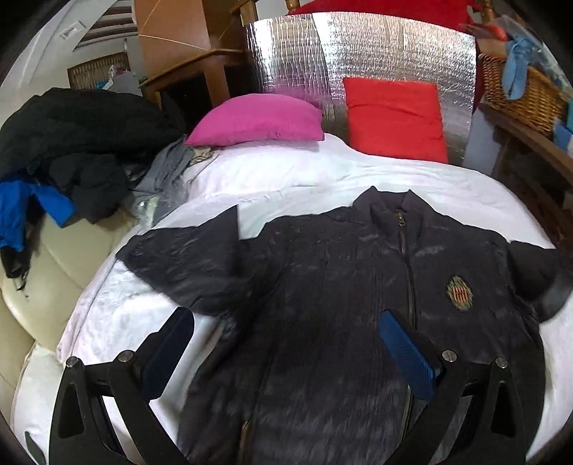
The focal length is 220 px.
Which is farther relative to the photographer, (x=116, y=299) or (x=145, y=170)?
(x=145, y=170)

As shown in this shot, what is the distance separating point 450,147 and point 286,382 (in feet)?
3.695

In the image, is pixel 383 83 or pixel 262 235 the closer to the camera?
pixel 262 235

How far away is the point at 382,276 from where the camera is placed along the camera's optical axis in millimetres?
288

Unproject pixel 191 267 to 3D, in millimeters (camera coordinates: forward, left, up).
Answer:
(287, 131, -30)

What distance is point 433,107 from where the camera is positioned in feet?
1.963

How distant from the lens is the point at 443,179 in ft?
1.615

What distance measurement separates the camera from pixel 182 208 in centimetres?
58.8

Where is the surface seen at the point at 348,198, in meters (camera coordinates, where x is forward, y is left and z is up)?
(0.473, -0.143, 0.106)

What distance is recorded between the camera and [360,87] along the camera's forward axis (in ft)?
2.251

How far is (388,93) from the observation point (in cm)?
64.8

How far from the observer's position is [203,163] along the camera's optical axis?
60.9 cm

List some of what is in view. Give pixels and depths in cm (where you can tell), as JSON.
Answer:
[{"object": "pink pillow", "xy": [258, 120], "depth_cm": 52.2}, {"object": "silver foil panel", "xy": [358, 49]}, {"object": "cream sofa", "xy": [53, 264]}]

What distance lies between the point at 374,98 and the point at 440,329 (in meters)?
0.839

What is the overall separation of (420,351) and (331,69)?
1030 mm

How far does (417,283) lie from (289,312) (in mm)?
185

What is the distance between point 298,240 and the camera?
358 mm

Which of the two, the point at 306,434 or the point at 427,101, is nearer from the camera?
the point at 306,434
